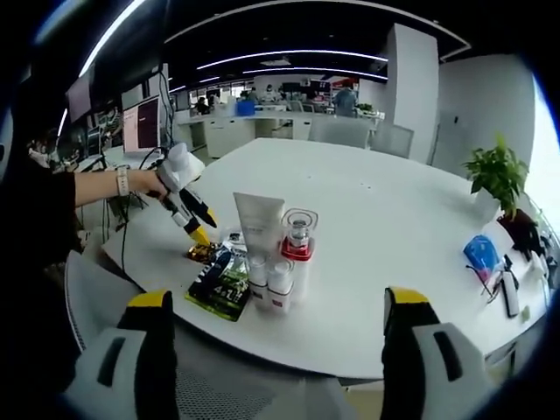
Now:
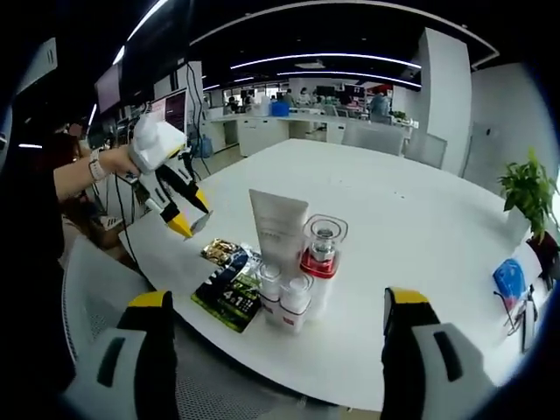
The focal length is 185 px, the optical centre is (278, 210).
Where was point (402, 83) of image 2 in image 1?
[368, 76]
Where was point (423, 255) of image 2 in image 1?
[392, 238]
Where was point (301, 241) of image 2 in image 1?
[280, 232]
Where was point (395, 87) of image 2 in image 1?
[361, 80]
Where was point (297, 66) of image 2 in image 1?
[262, 63]
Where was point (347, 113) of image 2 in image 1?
[313, 108]
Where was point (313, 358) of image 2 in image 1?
[304, 335]
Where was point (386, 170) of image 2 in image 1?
[352, 162]
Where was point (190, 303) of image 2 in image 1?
[184, 301]
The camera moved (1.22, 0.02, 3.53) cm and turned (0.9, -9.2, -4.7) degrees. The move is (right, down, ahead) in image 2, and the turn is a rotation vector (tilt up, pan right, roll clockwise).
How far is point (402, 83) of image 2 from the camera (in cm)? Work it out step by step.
Same point in image 1: (368, 76)
Lens distortion: too large to triangulate
Depth ≈ 355.5 cm
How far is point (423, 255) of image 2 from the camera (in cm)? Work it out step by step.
Same point in image 1: (392, 238)
Lens distortion: too large to triangulate
Depth ≈ 30.4 cm
